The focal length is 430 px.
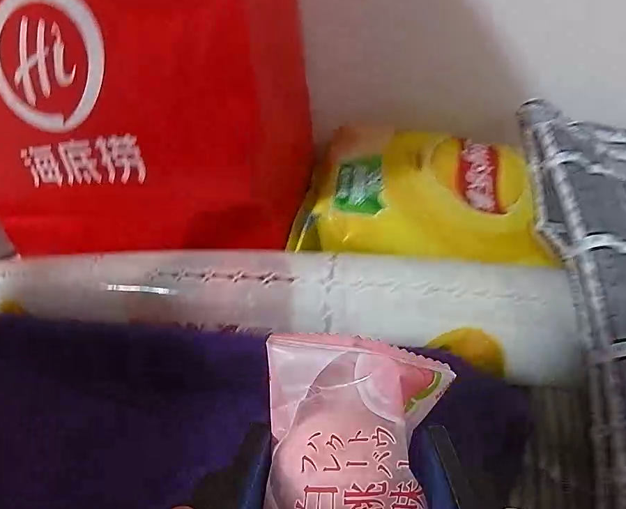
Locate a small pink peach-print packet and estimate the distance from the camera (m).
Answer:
(346, 453), 0.092 m

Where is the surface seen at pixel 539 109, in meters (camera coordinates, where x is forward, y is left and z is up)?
(0.179, -0.106, 0.074)

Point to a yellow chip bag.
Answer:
[423,202]

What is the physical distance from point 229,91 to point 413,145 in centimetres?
13.3

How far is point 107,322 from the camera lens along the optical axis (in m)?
0.20

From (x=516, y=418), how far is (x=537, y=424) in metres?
0.03

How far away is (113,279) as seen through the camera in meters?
0.20

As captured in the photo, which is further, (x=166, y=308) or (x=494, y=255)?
(x=494, y=255)

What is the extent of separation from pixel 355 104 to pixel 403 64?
1.77 inches

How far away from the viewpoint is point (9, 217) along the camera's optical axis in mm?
255

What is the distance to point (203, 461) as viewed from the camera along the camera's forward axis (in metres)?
0.17

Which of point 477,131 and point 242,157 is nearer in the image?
point 242,157

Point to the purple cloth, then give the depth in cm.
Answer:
[95,411], 19.2 cm

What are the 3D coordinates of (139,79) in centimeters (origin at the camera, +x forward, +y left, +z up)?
(17.0, 7.7, 8.0)

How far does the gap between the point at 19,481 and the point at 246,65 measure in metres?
0.23

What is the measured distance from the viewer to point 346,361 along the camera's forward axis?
108 millimetres

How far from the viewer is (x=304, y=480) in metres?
0.09

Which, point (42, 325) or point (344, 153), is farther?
point (344, 153)

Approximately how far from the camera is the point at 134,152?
0.20 metres

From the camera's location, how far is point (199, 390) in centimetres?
19.0
